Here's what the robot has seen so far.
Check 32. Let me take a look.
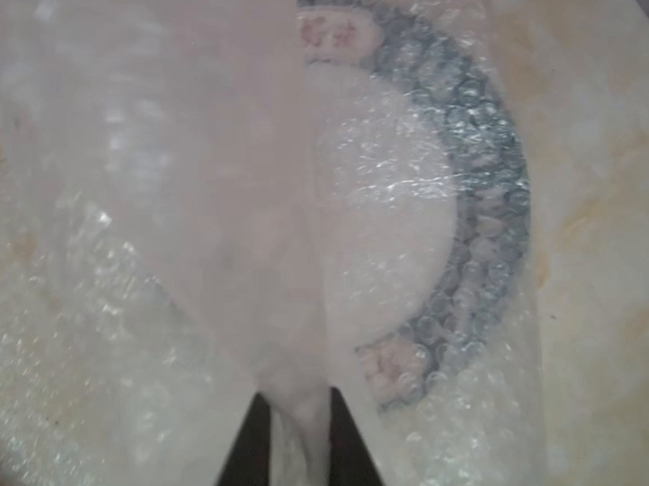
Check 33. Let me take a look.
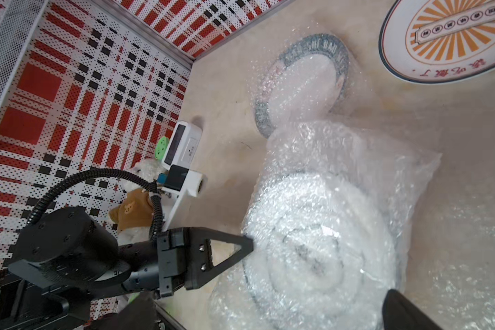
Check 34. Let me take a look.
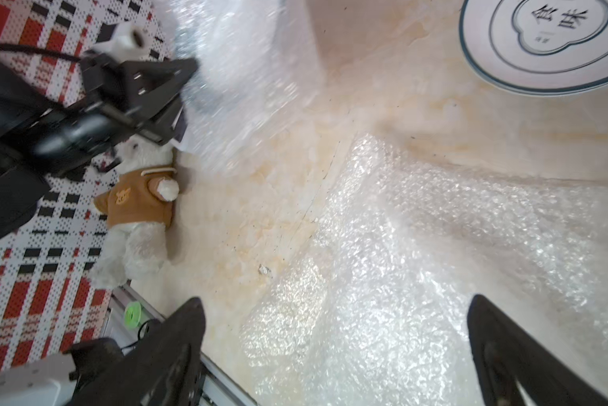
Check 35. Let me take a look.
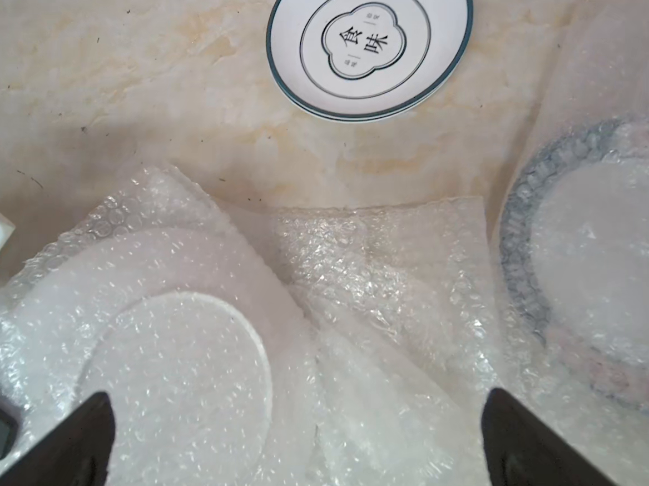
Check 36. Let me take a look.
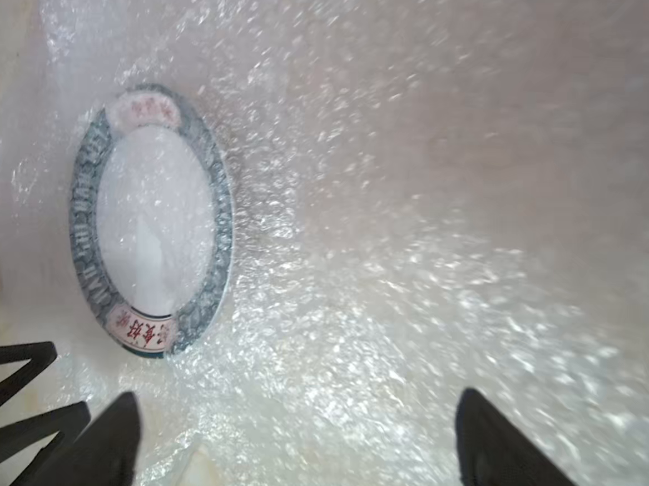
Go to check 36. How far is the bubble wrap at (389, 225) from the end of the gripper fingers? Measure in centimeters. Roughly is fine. I'd put it at 13 cm.
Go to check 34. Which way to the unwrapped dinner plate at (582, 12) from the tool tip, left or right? Right, that's it.
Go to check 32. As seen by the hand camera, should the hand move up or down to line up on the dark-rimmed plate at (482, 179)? It has to go up to point at the dark-rimmed plate at (482, 179).
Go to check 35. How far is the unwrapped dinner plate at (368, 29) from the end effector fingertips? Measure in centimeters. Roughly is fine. Something like 34 cm.
